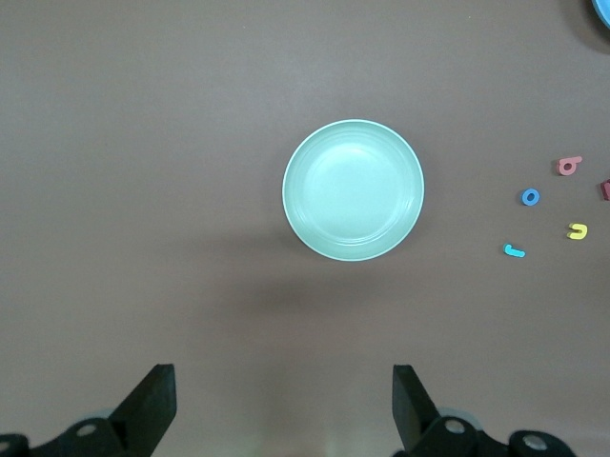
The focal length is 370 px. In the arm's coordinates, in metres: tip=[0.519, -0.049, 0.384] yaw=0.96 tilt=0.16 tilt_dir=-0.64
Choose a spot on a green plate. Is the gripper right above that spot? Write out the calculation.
Green plate: at (353, 192)
Going straight down, the gripper lands at: (301, 210)
Offset right in the image ≈ 0.075 m
Offset up in the image ≈ 0.022 m
Image right, in the arm's axes = (cos(yaw), sin(yaw)) = (cos(0.96), sin(0.96)) = (0.574, 0.819)
Image up, in the arm's axes = (-sin(yaw), cos(yaw)) = (-0.819, 0.574)
Move = offset right × image right + offset up × image up = 0.075 × (0.574, 0.819) + 0.022 × (-0.819, 0.574) = (0.025, 0.074) m
New position = tip + move = (0.519, -0.049) + (0.025, 0.074) = (0.544, 0.025) m
Distance to move = √(0.025² + 0.074²) = 0.078 m
Lined up (within 0.02 m)? 0.078 ≥ 0.02, so no
